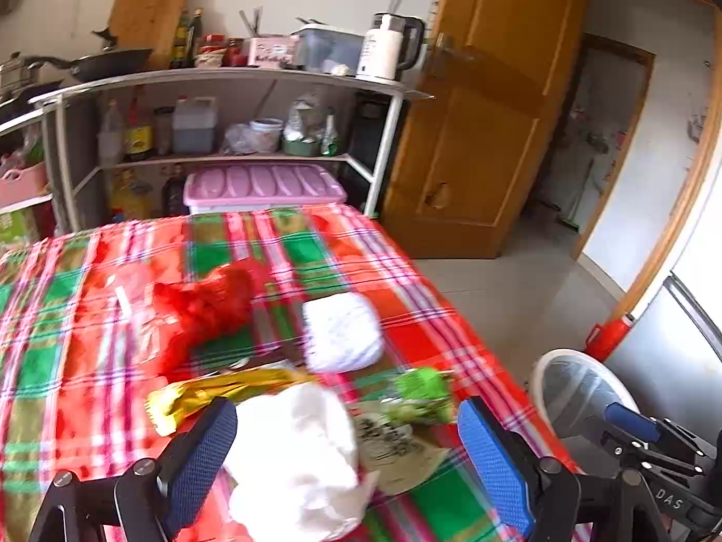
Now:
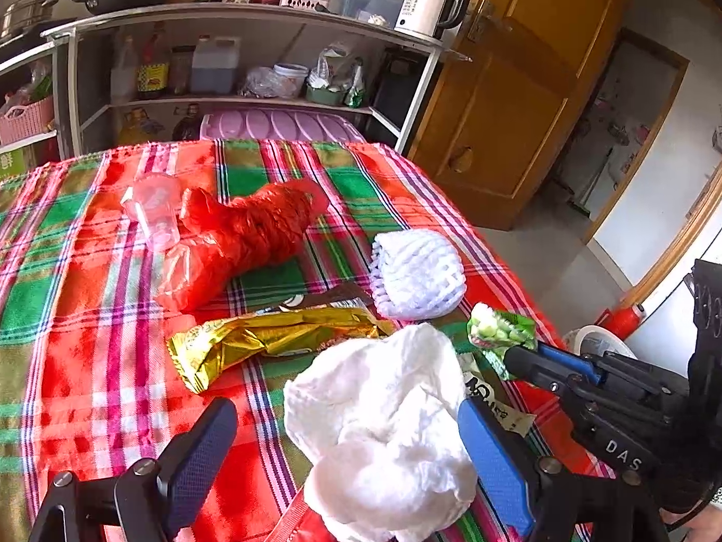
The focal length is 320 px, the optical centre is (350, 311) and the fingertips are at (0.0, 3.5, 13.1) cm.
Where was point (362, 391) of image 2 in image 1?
[264, 434]
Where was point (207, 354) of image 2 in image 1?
[171, 407]
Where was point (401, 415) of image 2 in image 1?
[295, 451]
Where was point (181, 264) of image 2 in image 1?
[153, 339]
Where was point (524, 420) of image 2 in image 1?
[439, 454]
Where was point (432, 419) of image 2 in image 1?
[319, 454]
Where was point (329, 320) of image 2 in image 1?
[255, 380]
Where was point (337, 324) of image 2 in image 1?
[261, 383]
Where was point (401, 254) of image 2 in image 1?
[321, 319]
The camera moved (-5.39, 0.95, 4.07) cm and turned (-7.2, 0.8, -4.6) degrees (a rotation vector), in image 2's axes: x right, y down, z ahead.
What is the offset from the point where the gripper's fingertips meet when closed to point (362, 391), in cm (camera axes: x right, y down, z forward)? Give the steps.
Same point in image 1: (264, 434)
Lens distortion: small
With the camera's turn undone = (264, 434) rotated by (7.2, -0.8, 4.6) degrees = (255, 383)
Parallax in x = 255 - 362 = -107 px
Pixels from centre = 255 - 350 = -95 px
Depth = (focal length * move right - pixels from centre * move ahead) / parallax = (320 * (-5.39) - (-95) * 4.07) / (-107) = (-1724.8 - (-386.65)) / (-107) = -1338.15 / (-107) = 12.5 cm
Right of the camera = (x - centre x) * depth / focal length = (362 - 350) * 12.5 / 320 = 0.5 cm
Down from the camera = (y - centre y) * depth / focal length = (391 - 311) * 12.5 / 320 = 3.1 cm
Offset = (right, down, depth) - fingertips = (0.5, 3.1, 12.5) - (0.0, 3.5, 13.1) = (0.5, -0.4, -0.6) cm
Would closing now pinch that exact spot? yes
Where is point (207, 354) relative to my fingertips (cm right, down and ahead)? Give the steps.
Same point in image 1: (171, 407)
Lens distortion: too large to triangulate
Depth ≈ 14.0 cm
Right of the camera ≈ -6.8 cm
Down from the camera ≈ 2.0 cm
Offset = (right, down, depth) - fingertips = (-6.8, 2.0, 14.0) - (0.0, 3.5, 13.1) = (-6.8, -1.5, 0.9) cm
Would closing now pinch that exact spot? no
